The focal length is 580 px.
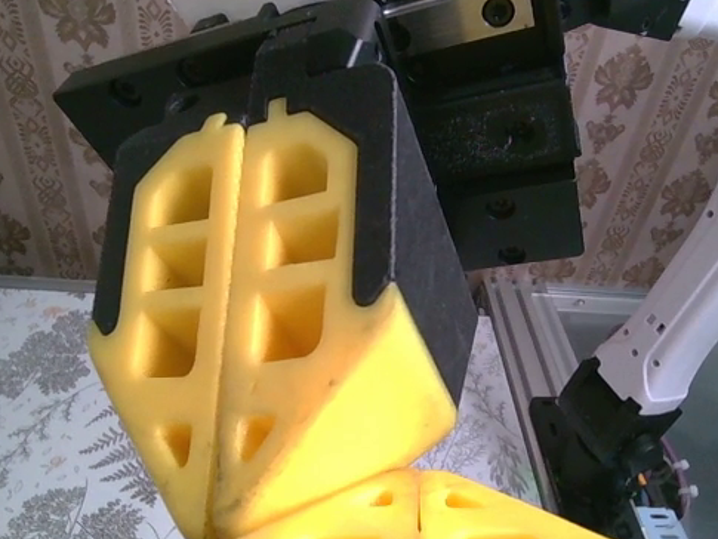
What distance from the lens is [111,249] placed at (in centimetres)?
9.6

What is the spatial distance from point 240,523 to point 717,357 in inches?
31.14

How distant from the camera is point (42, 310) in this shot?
669mm

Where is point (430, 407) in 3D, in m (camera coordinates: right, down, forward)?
(0.011, 0.021, 0.086)

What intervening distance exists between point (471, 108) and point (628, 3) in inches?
4.17

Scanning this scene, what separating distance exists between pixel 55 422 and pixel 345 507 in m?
0.563

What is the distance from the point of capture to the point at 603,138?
662mm

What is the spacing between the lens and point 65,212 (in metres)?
0.721

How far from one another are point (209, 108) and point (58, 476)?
0.512 meters

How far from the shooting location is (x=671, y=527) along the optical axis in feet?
1.677

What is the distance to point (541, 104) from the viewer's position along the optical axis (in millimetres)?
111

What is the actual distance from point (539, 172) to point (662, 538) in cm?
52.7

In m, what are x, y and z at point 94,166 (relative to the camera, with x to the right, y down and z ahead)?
(-0.300, -0.116, 0.683)

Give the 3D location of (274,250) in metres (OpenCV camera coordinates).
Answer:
(-0.012, -0.003, 0.085)

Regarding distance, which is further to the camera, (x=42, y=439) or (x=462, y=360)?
(x=42, y=439)

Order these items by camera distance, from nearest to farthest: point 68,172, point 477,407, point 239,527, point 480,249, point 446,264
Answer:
1. point 239,527
2. point 446,264
3. point 480,249
4. point 477,407
5. point 68,172

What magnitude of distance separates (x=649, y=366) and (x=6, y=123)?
682mm

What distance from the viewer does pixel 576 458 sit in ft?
1.655

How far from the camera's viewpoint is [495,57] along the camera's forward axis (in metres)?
0.112

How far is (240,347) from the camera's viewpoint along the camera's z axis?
0.262 ft

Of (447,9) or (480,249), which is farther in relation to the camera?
(480,249)

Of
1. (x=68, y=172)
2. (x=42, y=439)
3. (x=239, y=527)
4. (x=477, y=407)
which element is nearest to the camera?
(x=239, y=527)
